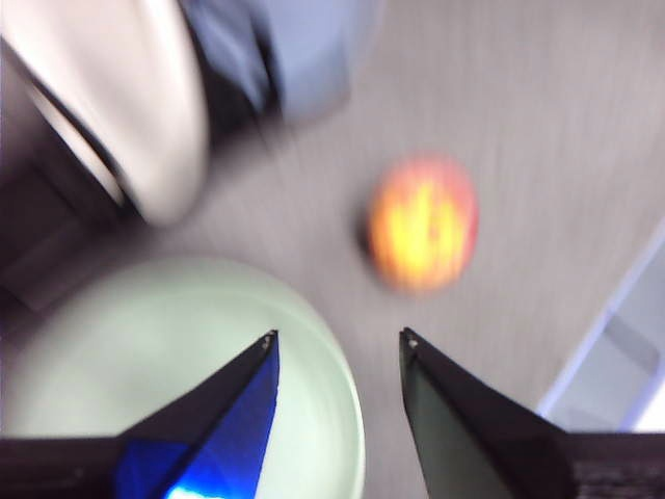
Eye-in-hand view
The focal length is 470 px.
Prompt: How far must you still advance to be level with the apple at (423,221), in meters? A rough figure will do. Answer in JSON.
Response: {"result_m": 0.19}

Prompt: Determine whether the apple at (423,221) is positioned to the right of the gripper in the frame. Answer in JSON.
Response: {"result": true}

